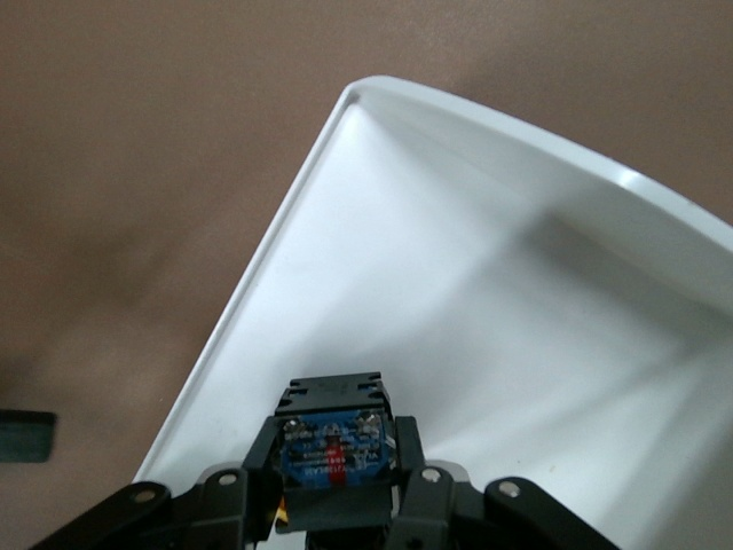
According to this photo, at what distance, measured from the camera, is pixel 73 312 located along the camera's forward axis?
238mm

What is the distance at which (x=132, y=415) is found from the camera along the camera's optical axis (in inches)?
9.73

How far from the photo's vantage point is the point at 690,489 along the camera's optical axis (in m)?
0.181

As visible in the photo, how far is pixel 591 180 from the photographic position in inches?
4.47

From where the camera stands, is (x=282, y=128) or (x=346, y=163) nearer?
(x=346, y=163)

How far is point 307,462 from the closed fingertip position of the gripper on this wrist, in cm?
4.4

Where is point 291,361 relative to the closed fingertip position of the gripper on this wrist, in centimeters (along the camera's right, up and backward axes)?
(-2.0, 2.6, -1.4)

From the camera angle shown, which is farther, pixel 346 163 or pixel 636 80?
pixel 636 80

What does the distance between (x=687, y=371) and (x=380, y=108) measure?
6.54 inches

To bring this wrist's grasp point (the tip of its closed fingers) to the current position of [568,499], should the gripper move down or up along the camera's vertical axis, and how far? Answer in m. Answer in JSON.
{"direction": "down", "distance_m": 0.038}

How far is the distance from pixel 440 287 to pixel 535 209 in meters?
0.048

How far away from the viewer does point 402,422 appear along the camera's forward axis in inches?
5.97

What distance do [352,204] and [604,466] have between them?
0.158m

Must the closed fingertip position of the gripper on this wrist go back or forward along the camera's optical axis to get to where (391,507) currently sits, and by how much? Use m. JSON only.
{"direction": "back", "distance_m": 0.044}

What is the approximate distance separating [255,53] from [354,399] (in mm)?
182

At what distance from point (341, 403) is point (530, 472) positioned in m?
0.116

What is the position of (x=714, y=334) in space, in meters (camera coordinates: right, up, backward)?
(0.139, -0.023, -0.177)

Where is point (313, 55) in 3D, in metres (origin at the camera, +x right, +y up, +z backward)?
(-0.028, 0.112, -0.223)

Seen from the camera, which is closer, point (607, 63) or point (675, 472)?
point (675, 472)

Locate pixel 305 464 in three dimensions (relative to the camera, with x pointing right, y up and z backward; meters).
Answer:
(-0.017, -0.051, -0.121)

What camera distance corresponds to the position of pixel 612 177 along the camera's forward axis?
108mm

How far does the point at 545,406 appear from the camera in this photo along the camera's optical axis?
193 millimetres

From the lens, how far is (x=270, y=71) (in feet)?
0.733

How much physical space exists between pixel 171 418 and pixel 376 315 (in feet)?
0.308

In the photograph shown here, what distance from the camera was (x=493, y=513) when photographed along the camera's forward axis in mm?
105
